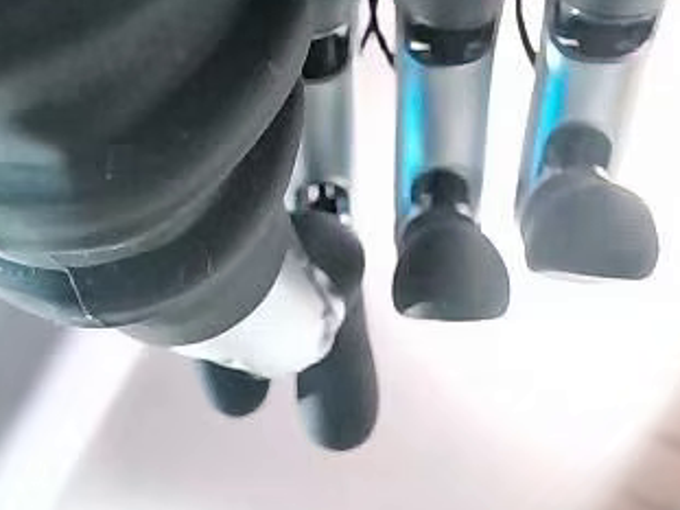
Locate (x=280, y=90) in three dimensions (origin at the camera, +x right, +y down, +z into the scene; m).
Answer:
(-0.005, -0.015, 0.068)

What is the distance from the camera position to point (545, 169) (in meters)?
0.131

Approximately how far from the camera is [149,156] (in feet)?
0.205

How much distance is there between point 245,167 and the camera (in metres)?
0.074

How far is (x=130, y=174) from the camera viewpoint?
62 mm

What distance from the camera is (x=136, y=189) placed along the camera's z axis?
6.4 centimetres

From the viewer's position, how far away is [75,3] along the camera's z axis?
2.00 inches

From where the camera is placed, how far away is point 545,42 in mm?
120

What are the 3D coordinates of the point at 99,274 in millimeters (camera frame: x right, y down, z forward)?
(-24, 2, 70)

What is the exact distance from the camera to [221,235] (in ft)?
0.250

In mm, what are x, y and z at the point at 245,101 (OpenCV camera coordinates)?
(-8, -13, 65)

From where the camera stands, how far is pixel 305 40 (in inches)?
2.74
